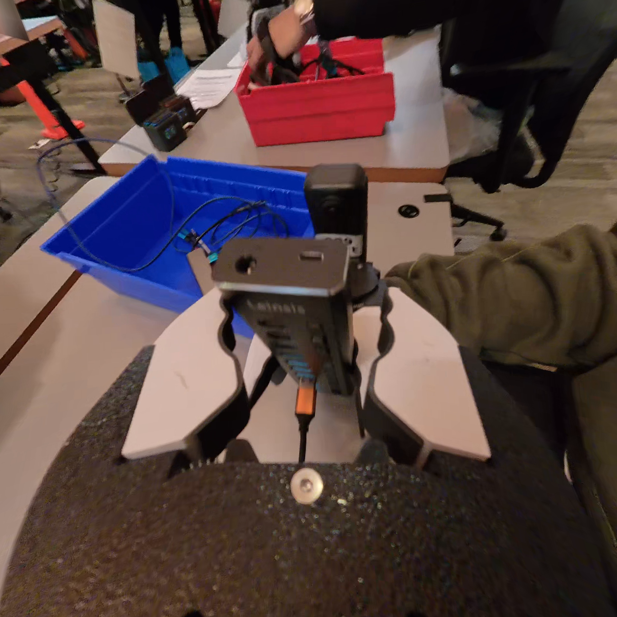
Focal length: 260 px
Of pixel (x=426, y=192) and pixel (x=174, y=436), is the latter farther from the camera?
No
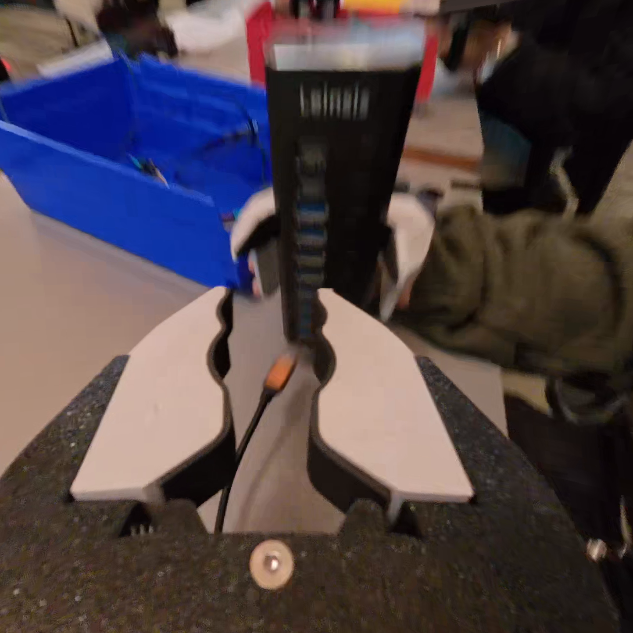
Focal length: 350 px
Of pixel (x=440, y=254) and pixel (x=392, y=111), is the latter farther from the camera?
No
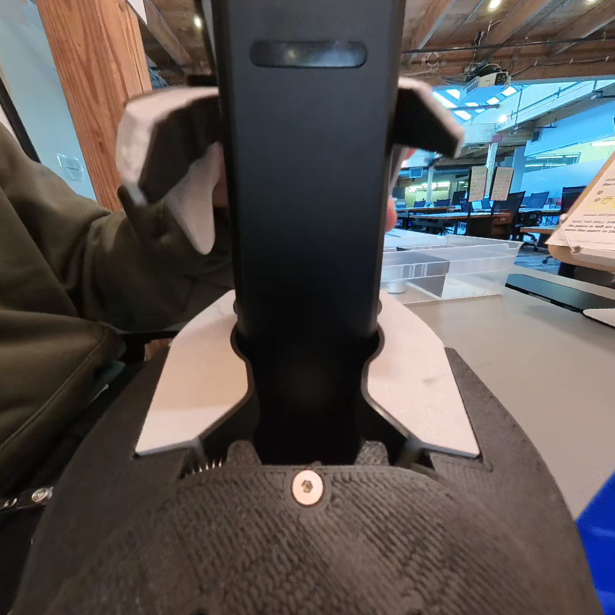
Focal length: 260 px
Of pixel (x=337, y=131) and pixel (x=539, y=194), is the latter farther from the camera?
Yes
